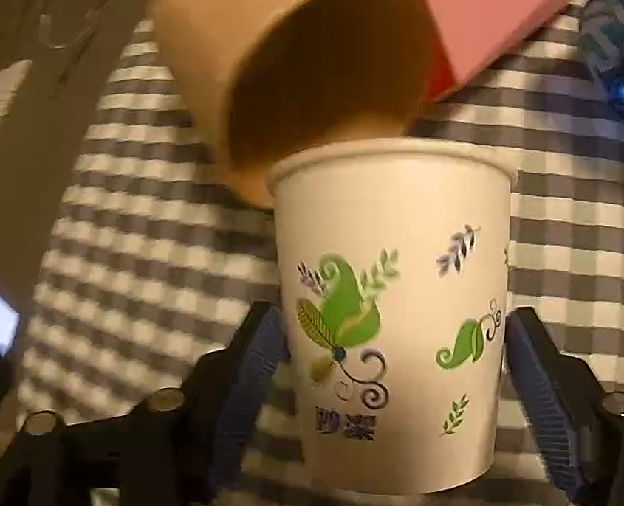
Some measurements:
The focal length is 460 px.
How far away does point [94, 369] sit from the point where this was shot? The camera is 196 millimetres from point [94, 369].
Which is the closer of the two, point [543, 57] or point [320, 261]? Pretty sure it's point [320, 261].
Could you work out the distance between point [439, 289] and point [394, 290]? I'd say 10 millimetres.
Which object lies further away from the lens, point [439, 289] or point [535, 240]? Looks like point [535, 240].
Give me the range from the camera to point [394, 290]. The camera is 96 millimetres from point [394, 290].
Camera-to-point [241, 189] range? The depth is 146 millimetres.
